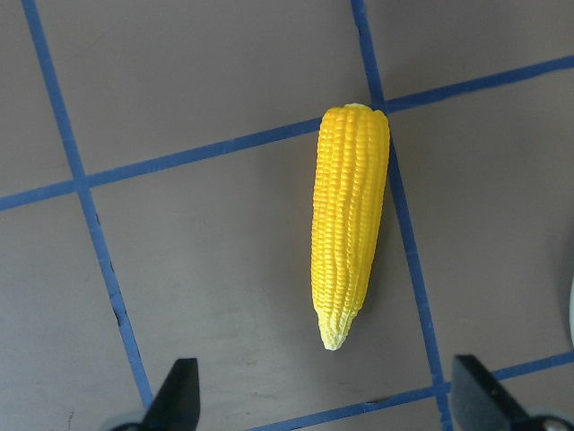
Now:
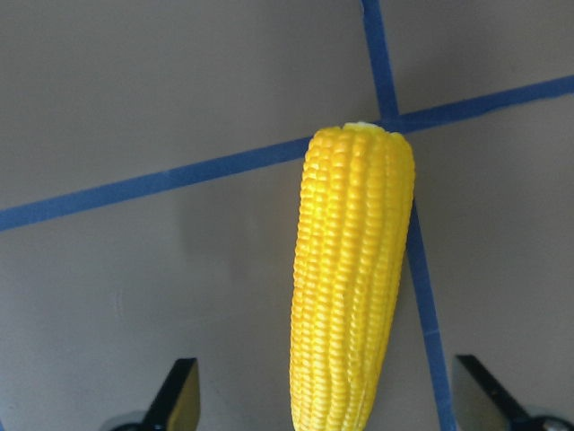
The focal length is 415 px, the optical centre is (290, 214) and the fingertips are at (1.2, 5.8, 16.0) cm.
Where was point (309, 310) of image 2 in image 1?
[322, 221]
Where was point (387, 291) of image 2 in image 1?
[370, 208]
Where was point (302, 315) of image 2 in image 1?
[318, 226]
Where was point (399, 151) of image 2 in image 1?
[377, 120]
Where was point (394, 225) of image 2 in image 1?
[374, 166]
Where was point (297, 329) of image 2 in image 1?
[315, 237]
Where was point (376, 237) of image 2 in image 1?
[362, 173]
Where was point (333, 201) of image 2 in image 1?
[335, 151]
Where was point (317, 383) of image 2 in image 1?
[327, 269]
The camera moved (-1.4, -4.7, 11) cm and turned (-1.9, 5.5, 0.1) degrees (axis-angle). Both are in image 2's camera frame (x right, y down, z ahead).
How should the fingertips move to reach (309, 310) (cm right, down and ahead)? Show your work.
Same point in image 1: (322, 221)
Lens distortion: small
Corrected for the turn = (322, 221) rotated by (1.9, -5.5, -0.1) degrees = (282, 207)
Shift in y = 207 - 310 = -103 px
Pixels from centre = 207 - 214 = -7 px
Depth = (focal length * move down - pixels from centre * move ahead) / shift = (415 * (-4.7) - (-7) * 11) / (-103) = (-1950.5 - (-77)) / (-103) = -1873.5 / (-103) = 18.2 cm
Right of the camera = (x - centre x) * depth / focal length = (309 - 290) * 18.2 / 415 = 0.8 cm
Down from the camera = (y - centre y) * depth / focal length = (310 - 214) * 18.2 / 415 = 4.2 cm
Offset = (right, down, depth) - fingertips = (0.8, 4.2, 18.2) - (1.2, 5.8, 16.0) = (-0.4, -1.6, 2.2) cm
If I closed now, would that point be between the fingertips? no
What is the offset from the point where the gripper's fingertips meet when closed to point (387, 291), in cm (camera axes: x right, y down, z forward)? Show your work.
Same point in image 1: (370, 208)
Lens distortion: small
Corrected for the turn = (370, 208) rotated by (1.9, -5.5, -0.1) degrees = (329, 194)
Shift in y = 194 - 291 = -97 px
Pixels from centre = 194 - 214 = -20 px
Depth = (focal length * move down - pixels from centre * move ahead) / shift = (415 * (-4.7) - (-20) * 11) / (-97) = (-1950.5 - (-220)) / (-97) = -1730.5 / (-97) = 17.8 cm
Right of the camera = (x - centre x) * depth / focal length = (387 - 290) * 17.8 / 415 = 4.2 cm
Down from the camera = (y - centre y) * depth / focal length = (291 - 214) * 17.8 / 415 = 3.3 cm
Offset = (right, down, depth) - fingertips = (4.2, 3.3, 17.8) - (1.2, 5.8, 16.0) = (3.0, -2.5, 1.8) cm
If I closed now, would that point be between the fingertips? no
